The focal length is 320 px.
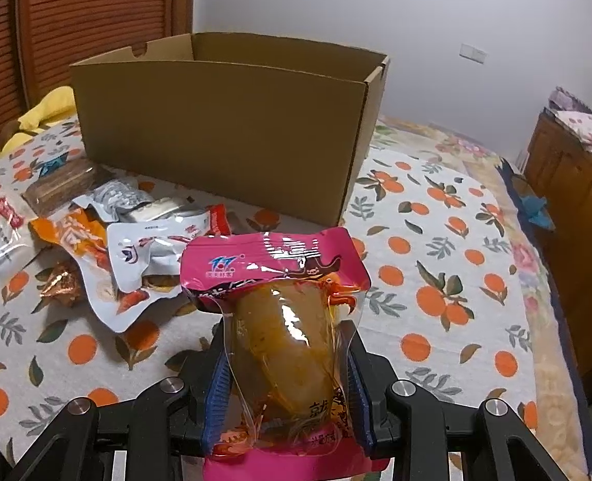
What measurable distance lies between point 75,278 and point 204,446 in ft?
0.561

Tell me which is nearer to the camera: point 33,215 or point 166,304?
point 166,304

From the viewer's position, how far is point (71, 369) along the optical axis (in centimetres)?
14.2

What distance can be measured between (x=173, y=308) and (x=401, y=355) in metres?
0.146

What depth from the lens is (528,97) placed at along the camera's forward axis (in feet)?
5.035

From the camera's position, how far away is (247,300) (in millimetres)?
102

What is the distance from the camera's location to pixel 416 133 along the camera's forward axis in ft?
4.148

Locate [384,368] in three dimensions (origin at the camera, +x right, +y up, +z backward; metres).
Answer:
(0.026, -0.037, -0.085)

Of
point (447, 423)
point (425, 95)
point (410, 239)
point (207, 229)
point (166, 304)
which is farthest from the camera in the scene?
point (425, 95)

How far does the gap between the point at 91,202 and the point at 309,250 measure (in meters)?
0.213

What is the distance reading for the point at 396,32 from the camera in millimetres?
1615

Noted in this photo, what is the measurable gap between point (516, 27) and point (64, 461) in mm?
2356

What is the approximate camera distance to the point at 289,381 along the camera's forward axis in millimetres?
85

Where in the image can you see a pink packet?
(273, 258)

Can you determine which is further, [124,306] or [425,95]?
[425,95]

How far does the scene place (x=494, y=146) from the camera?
1.846 metres

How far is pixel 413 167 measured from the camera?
1.227ft

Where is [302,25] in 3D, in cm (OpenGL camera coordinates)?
(5.7, 142.1, -175.5)
